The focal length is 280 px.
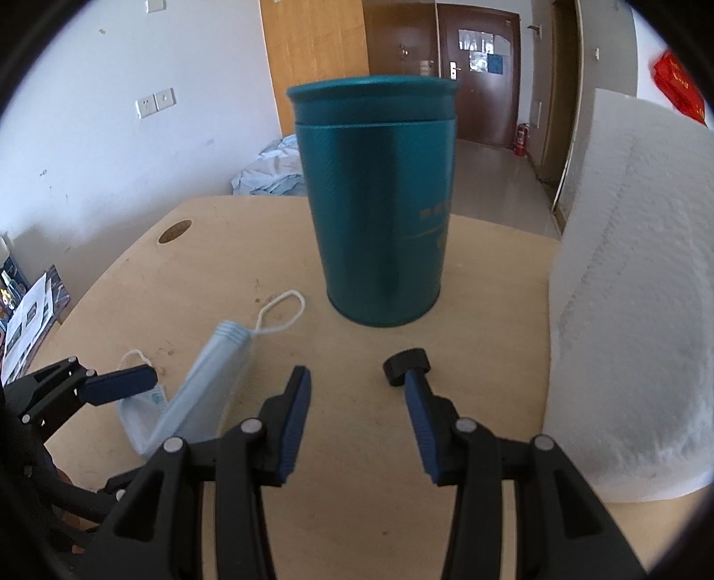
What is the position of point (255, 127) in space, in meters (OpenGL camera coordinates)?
(-0.543, 0.934, -1.161)

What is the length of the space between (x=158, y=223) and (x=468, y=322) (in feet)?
1.524

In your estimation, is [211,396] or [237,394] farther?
[237,394]

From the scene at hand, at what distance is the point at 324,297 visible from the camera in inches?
7.76

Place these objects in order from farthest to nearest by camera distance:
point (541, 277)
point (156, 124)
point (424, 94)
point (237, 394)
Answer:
point (156, 124), point (541, 277), point (237, 394), point (424, 94)

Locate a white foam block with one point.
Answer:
(634, 312)

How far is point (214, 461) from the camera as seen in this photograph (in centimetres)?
6.1

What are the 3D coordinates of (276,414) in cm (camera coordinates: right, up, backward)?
(-2.7, -3.6, -8.1)

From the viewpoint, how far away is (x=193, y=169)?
93.1 cm

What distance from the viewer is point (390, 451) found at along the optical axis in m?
0.121

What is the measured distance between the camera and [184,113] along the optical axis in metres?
0.758

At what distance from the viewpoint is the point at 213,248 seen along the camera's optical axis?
0.863 feet

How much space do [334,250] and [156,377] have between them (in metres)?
0.143

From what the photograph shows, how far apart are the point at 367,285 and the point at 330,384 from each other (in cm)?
6.1

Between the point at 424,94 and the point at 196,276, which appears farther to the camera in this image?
the point at 196,276

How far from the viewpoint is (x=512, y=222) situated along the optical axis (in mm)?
1562

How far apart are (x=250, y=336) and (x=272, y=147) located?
1502 millimetres

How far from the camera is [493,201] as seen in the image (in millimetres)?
1759
